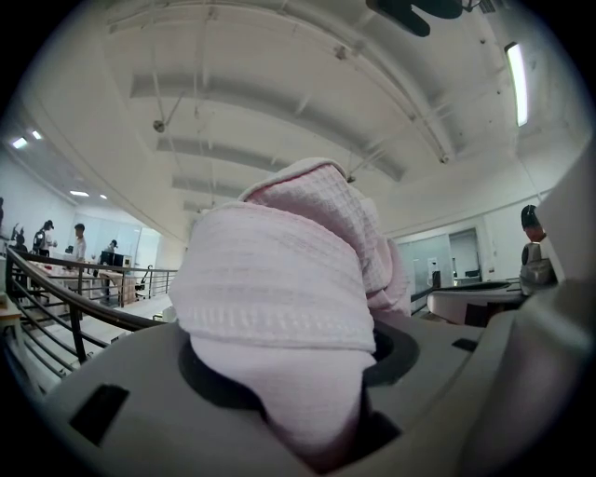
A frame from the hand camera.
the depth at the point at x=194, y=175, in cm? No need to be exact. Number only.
297
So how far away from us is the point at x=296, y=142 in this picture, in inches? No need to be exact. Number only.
95
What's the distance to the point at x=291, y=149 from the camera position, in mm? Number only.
2623
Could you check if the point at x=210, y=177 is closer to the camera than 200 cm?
no
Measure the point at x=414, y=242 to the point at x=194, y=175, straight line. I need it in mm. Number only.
6671
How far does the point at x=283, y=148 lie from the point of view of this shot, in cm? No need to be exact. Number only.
260
